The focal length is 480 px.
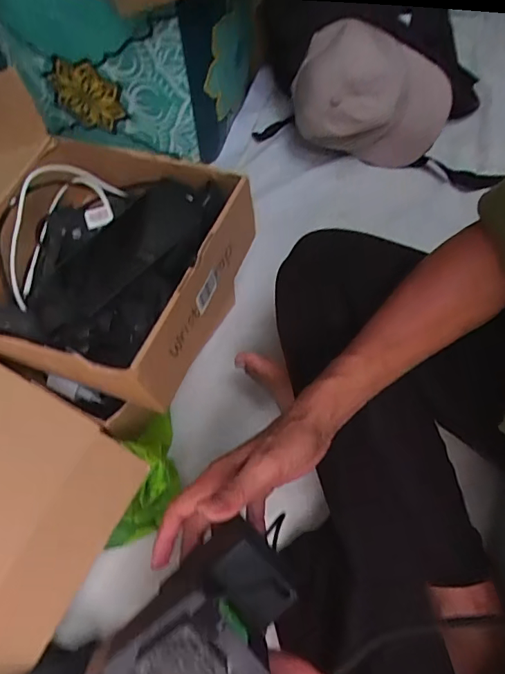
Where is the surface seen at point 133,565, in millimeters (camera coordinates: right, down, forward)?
(-131, 250, 530)

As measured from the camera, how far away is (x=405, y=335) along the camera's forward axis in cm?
40.6

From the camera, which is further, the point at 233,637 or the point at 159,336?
the point at 159,336

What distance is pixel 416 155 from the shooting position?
87.6cm

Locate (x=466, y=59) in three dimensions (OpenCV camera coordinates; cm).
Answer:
(38.4, -49.6, 86.7)

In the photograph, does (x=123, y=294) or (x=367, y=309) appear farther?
(x=367, y=309)

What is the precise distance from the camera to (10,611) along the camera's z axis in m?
0.449

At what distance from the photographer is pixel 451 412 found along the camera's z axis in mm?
516

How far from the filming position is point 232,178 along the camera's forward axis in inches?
21.58

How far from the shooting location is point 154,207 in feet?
1.854

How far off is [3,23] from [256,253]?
1.585ft

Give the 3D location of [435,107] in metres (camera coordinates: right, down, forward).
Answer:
(0.319, -0.400, 0.844)

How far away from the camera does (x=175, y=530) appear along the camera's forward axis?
35.6cm

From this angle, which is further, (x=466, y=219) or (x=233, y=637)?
(x=466, y=219)

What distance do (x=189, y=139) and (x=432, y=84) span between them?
0.417 m

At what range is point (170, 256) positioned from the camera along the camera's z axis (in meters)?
0.509

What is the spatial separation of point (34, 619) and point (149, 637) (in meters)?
0.225

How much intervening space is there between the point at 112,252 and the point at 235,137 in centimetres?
40.6

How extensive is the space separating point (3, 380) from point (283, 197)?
513 millimetres

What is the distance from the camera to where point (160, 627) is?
283mm

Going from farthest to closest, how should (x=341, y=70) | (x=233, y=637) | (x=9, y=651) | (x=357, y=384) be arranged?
(x=341, y=70) > (x=9, y=651) > (x=357, y=384) > (x=233, y=637)

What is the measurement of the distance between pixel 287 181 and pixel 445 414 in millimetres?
492

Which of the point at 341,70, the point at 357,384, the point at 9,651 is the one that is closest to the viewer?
the point at 357,384
